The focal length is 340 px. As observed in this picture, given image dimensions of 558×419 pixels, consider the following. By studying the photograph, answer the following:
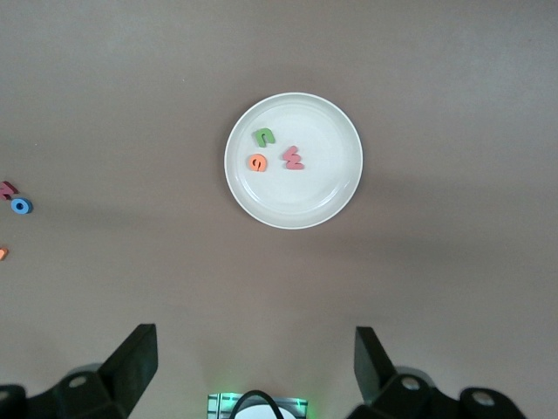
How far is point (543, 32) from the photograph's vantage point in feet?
1.493

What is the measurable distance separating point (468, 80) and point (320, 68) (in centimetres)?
21.1

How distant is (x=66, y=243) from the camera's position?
540mm

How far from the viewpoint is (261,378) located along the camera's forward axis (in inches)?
25.16

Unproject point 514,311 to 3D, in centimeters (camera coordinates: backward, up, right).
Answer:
(-59.5, -17.8, 41.6)

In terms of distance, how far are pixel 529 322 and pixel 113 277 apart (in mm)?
736

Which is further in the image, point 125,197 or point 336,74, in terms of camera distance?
point 125,197

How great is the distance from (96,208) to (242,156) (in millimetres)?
245

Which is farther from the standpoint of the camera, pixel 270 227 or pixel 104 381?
pixel 270 227

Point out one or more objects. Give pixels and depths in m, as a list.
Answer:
- beige plate (331, 200): 0.513 m

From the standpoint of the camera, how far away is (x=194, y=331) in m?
0.601

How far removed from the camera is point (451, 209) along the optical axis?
0.532 meters

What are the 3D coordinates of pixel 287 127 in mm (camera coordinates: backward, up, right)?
(-483, 120, 9)

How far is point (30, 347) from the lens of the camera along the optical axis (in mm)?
605

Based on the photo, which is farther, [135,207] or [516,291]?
[516,291]

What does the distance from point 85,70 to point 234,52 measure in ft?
0.670

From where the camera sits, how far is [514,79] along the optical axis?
1.552 ft

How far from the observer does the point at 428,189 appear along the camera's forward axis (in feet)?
1.712
